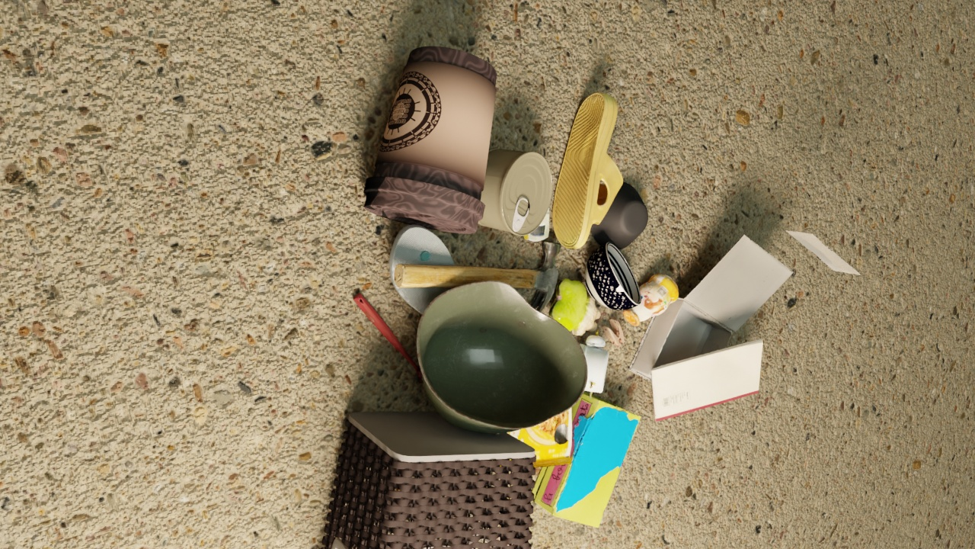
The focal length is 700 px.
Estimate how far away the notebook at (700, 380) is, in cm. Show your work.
Edges: (652, 395), (761, 365)
Real size ≈ 21.2 cm
Size in pixels = √((761 − 652)² + (395 − 365)²) = 113 px
Depth = focal length × real size ÷ size in pixels = 700 × 21.2 ÷ 113 = 131.3 cm
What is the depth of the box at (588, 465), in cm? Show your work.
Edges: (605, 402), (560, 518)
Real size ≈ 22.4 cm
Size in pixels = √((605 − 560)² + (518 − 402)²) = 124 px
Depth = focal length × real size ÷ size in pixels = 700 × 22.4 ÷ 124 = 126.5 cm
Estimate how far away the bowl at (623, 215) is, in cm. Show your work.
Edges: (637, 191), (600, 244)
Real size ≈ 11.5 cm
Size in pixels = √((637 − 600)² + (244 − 191)²) = 65 px
Depth = focal length × real size ÷ size in pixels = 700 × 11.5 ÷ 65 = 123.8 cm
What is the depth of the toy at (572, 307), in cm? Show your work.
Edges: (583, 283), (567, 329)
Real size ≈ 8.5 cm
Size in pixels = √((583 − 567)² + (329 − 283)²) = 49 px
Depth = focal length × real size ÷ size in pixels = 700 × 8.5 ÷ 49 = 121.4 cm
